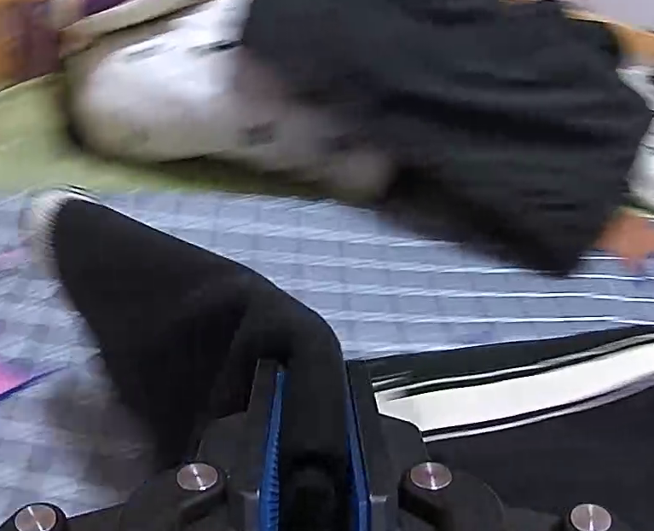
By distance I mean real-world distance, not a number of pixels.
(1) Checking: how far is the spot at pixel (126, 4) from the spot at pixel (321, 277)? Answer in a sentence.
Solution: The Euclidean distance from the spot at pixel (126, 4) to the spot at pixel (321, 277) measures 420 mm.
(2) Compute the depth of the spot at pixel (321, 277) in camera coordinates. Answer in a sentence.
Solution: The spot at pixel (321, 277) lies at roughly 484 mm from the camera.
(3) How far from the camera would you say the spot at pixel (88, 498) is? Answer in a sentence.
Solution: Looking through the camera, the spot at pixel (88, 498) is about 266 mm away.
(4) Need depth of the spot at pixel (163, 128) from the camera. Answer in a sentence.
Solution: The distance from the camera to the spot at pixel (163, 128) is 585 mm.
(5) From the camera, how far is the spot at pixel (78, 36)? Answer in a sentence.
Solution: The z-distance from the camera to the spot at pixel (78, 36) is 650 mm.
